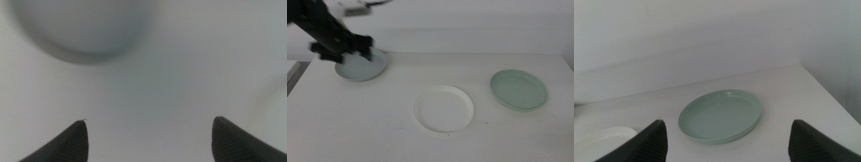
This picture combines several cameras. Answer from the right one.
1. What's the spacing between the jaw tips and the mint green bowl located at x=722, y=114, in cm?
34.2 cm
